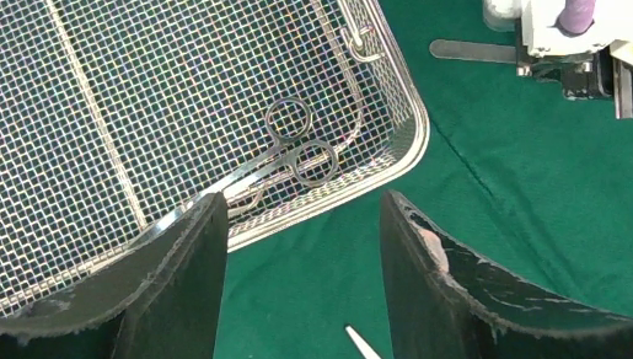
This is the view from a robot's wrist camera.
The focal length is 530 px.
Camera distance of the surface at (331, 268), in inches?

12.9 in

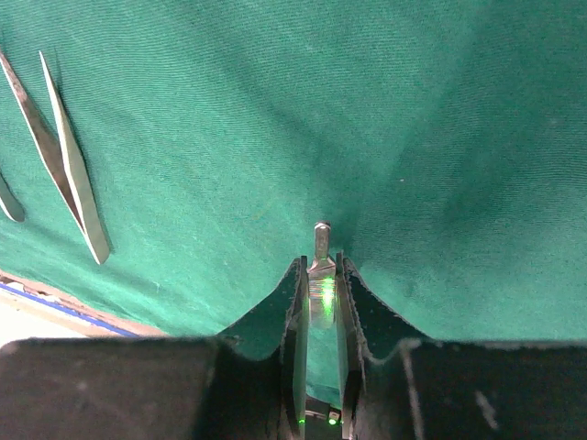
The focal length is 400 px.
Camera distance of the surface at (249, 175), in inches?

5.6 in

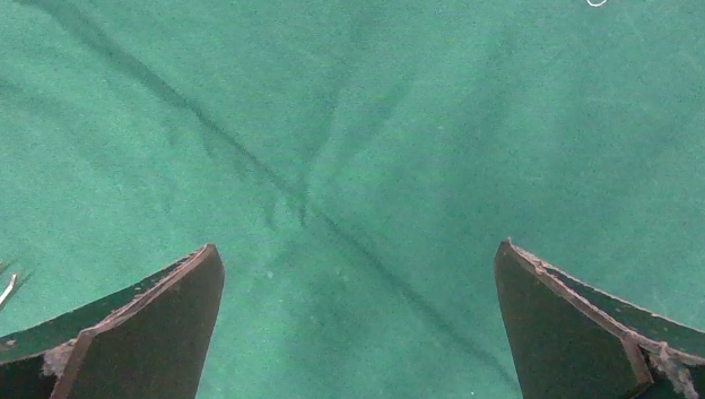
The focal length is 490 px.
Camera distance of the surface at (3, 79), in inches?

7.8 in

